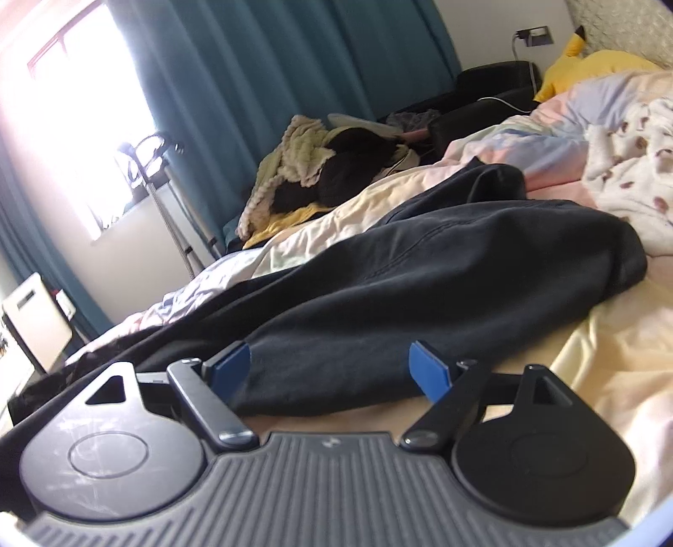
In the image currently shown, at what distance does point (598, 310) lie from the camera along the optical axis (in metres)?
0.19

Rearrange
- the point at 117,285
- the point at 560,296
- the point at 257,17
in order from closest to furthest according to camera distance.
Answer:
the point at 560,296 → the point at 257,17 → the point at 117,285

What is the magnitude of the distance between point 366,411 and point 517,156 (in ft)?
1.34

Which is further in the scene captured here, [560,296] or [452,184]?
[452,184]

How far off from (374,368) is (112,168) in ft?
6.09

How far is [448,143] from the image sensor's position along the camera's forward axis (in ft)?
3.12

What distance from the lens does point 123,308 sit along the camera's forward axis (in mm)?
1669

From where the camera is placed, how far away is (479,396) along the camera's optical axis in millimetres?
70

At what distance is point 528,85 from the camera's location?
0.95 m

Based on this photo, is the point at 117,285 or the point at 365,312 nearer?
the point at 365,312

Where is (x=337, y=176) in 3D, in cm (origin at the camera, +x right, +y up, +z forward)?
(2.9, 34.1, 108.4)

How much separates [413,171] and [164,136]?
3.301 ft

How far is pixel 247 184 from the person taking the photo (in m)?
1.52

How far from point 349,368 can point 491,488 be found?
0.654 ft

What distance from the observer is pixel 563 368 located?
0.17 metres

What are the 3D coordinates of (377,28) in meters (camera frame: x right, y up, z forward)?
(0.252, 1.300, 1.290)

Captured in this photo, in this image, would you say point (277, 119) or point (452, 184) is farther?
point (277, 119)

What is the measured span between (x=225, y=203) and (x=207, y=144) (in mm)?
322

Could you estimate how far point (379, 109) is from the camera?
149.3 centimetres

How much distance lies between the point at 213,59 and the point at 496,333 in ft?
5.32

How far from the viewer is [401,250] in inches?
12.29

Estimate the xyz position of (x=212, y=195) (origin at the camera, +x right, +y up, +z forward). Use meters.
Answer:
(-0.586, 0.386, 1.460)

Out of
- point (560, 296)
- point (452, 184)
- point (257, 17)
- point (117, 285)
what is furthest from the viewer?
point (117, 285)
